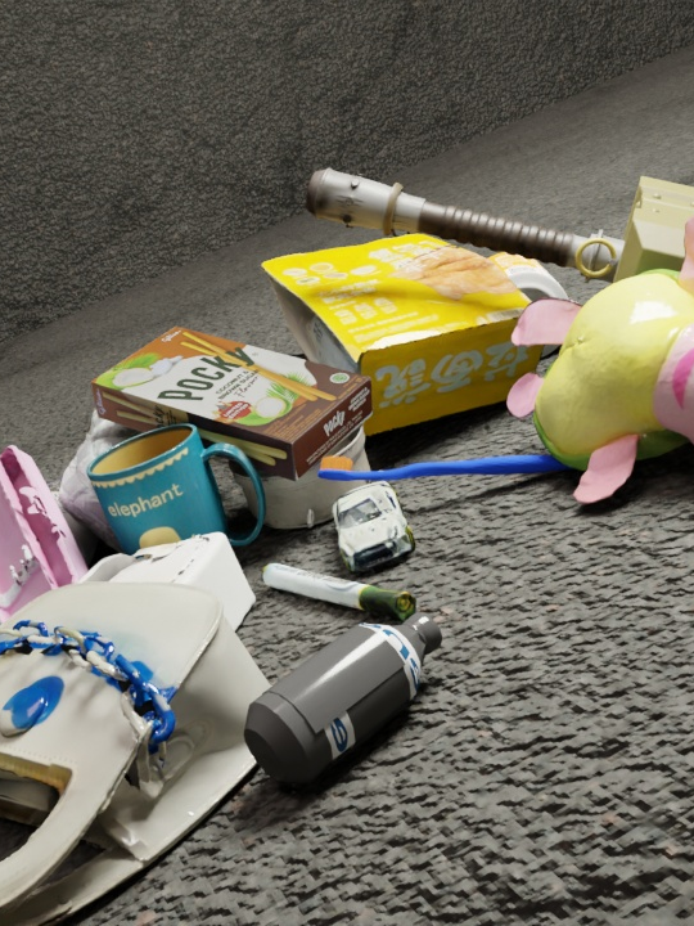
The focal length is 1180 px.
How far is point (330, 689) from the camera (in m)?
0.541
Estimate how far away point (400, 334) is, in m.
0.939
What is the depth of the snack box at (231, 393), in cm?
87.9
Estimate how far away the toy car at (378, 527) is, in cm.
78.2
